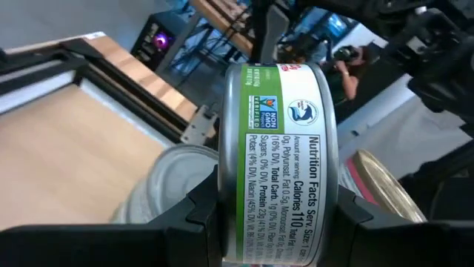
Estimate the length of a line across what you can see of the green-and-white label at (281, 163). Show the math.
Real size ≈ 2.5 cm
Endpoints: (238, 162), (326, 166)
Apparent size = sqrt((326 - 238)^2 + (166 - 162)^2) = 88 px
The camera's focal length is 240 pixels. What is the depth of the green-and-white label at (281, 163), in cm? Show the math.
Depth = focal length * real size / apparent size = 240 * 2.5 / 88 = 6.8 cm
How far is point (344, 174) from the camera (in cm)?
18.2
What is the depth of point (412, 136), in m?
2.452
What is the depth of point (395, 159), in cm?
241.9
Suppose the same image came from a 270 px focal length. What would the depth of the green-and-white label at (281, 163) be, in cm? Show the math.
Depth = focal length * real size / apparent size = 270 * 2.5 / 88 = 7.7 cm
